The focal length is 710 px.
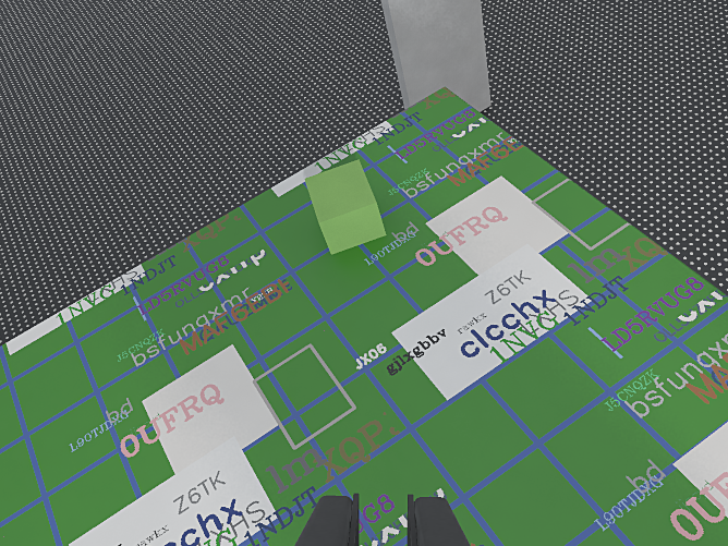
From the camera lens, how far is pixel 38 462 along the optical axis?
1.212 ft

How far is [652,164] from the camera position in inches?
63.88

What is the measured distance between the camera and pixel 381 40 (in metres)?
2.16

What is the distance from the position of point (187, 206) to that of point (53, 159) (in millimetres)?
563

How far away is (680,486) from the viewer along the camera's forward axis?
292mm

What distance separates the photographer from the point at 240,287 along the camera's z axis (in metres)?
0.41

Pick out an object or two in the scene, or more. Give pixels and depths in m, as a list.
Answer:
- block (344, 206): 0.397 m

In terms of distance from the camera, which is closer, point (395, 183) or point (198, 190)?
point (395, 183)

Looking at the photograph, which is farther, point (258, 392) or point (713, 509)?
point (258, 392)

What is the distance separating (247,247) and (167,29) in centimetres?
229.9

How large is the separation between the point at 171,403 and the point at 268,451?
6.5cm

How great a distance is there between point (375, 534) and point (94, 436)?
0.16m

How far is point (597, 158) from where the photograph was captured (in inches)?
65.75

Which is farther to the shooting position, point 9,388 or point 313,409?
point 9,388

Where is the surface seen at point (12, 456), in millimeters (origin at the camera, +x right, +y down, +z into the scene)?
(-185, 96, 376)

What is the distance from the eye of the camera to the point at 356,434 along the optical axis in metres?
0.34

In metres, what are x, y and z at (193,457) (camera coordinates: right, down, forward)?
(-0.084, 0.091, 0.351)

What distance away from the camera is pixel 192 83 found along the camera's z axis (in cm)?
224.4
